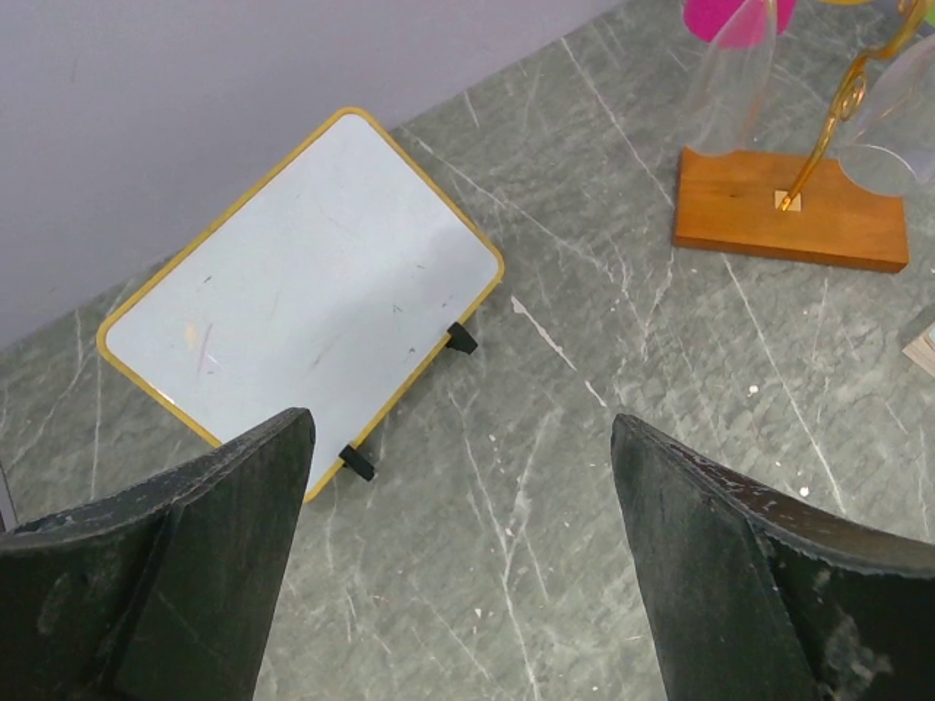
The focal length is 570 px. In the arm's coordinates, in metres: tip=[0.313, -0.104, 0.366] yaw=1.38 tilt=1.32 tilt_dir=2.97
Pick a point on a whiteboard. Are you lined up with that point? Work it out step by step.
Whiteboard: pixel (323, 292)
Where the gripper would land, going straight down: (513, 566)
Gap right in the picture: about -0.153 m
Gap up in the picture: about 0.213 m
Picture right, in the arm's axes = (cos(yaw), sin(yaw)) = (cos(1.38), sin(1.38)) = (0.190, 0.982)
Picture up, in the arm's axes = (-sin(yaw), cos(yaw)) = (-0.982, 0.190)
Move = gap right * picture right + gap up * picture up = -0.153 * (0.190, 0.982) + 0.213 * (-0.982, 0.190) = (-0.238, -0.110) m
Goal = tip + move = (0.313, -0.104) + (-0.238, -0.110) = (0.075, -0.214) m
Length of the move = sqrt((-0.238)^2 + (-0.110)^2) = 0.262 m
Lined up (within 0.02 m)? 0.262 >= 0.02, so no
